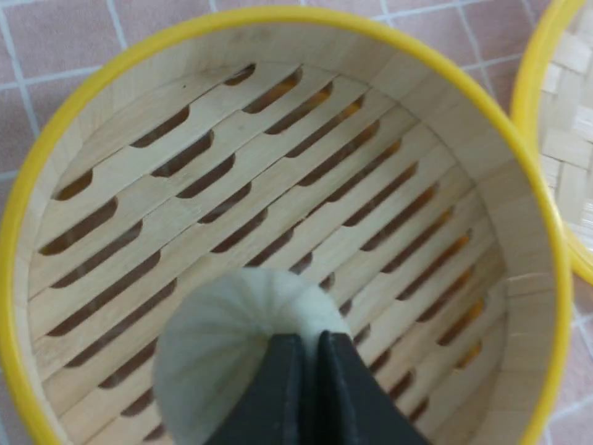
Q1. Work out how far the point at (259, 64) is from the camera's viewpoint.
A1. 25.2 centimeters

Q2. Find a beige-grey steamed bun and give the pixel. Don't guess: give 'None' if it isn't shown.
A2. (231, 334)

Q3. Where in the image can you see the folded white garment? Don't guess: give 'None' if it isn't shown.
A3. None

